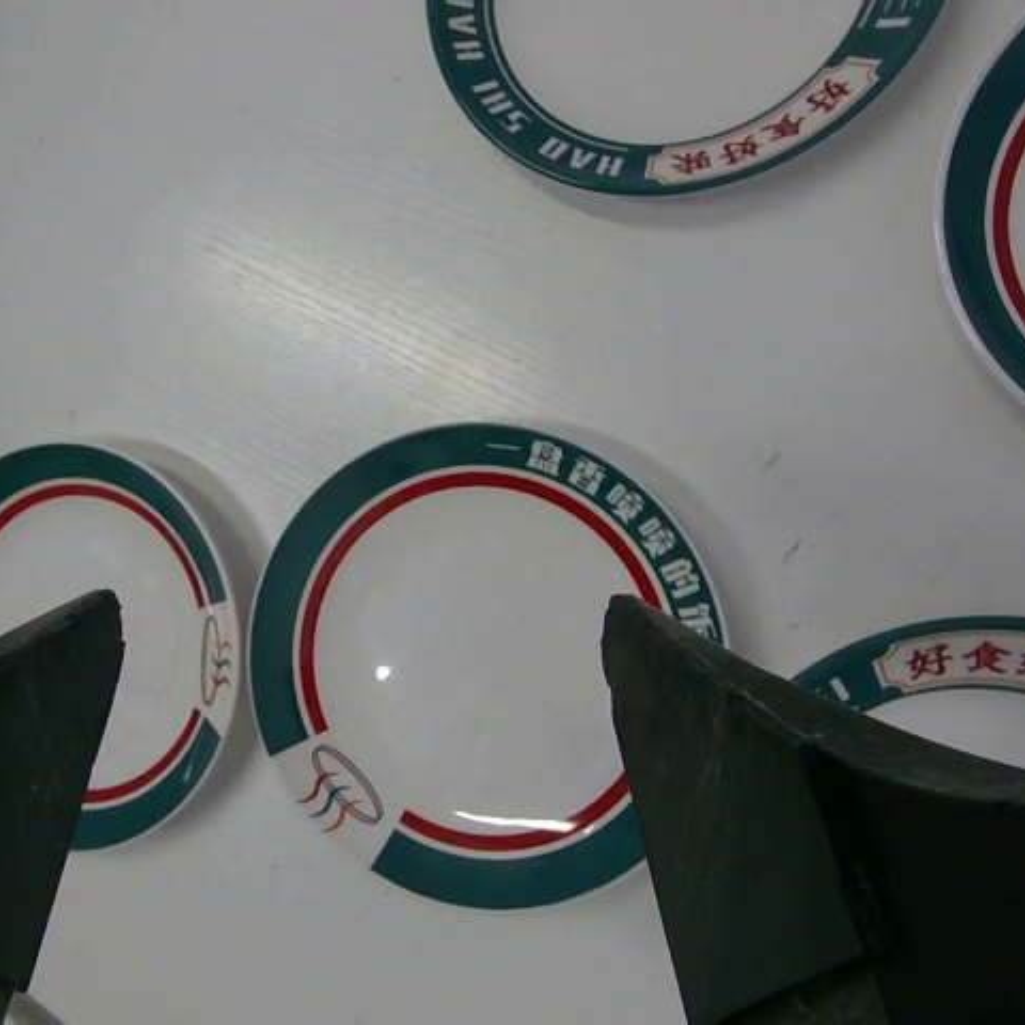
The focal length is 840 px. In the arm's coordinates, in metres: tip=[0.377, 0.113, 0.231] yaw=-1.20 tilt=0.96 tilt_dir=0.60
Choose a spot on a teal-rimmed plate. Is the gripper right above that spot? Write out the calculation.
Teal-rimmed plate: pixel (479, 663)
Going straight down, the gripper lands at: (535, 578)
Gap right in the picture ~ -0.024 m
Gap up in the picture ~ -0.037 m
Picture right, in the arm's axes = (cos(yaw), sin(yaw)) = (cos(-1.20), sin(-1.20)) = (0.362, -0.932)
Picture up, in the arm's axes = (-sin(yaw), cos(yaw)) = (0.932, 0.362)
Move = gap right * picture right + gap up * picture up = -0.024 * (0.362, -0.932) + (-0.037) * (0.932, 0.362) = (-0.043, 0.009) m
New position = tip + move = (0.377, 0.113) + (-0.043, 0.009) = (0.334, 0.122) m
Length of the move = sqrt((-0.043)**2 + 0.009**2) = 0.044 m
Lined up (within 0.02 m)? 0.044 >= 0.02, so no
